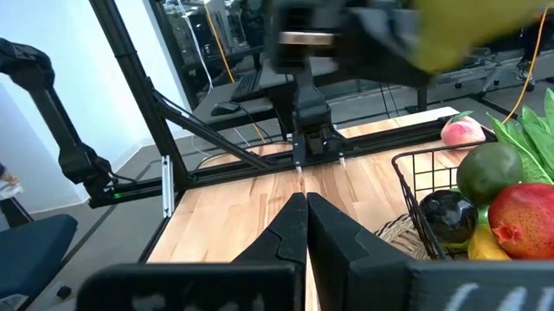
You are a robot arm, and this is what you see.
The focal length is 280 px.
(1) Quick one: is the green leaf located at (535, 175) leftward of the tool tip? True or false?
Solution: false
(2) Camera distance of the green leaf located at (535, 175)? [centimetres] Tell me briefly.
Solution: Somewhere near 33 centimetres.
